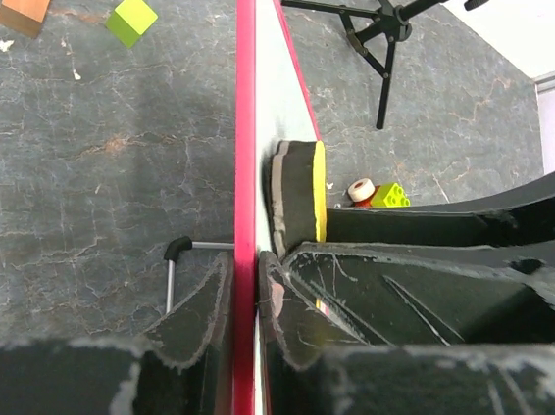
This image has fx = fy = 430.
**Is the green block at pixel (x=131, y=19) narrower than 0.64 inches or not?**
no

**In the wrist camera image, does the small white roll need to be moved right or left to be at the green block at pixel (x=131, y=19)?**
left

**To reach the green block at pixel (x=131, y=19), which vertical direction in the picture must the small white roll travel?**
up

